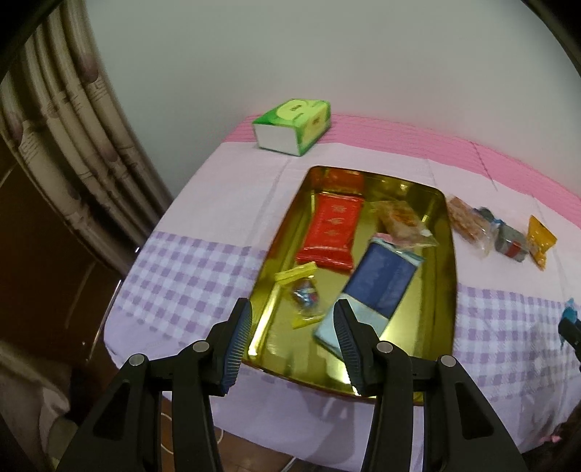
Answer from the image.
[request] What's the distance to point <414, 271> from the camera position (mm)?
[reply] 193
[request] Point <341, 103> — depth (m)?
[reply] 0.434
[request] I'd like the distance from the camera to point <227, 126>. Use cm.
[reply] 57.1
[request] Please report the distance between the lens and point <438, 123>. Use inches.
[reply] 15.0
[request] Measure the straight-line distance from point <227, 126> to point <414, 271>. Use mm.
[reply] 616
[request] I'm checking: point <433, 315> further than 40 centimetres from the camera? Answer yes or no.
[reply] No.
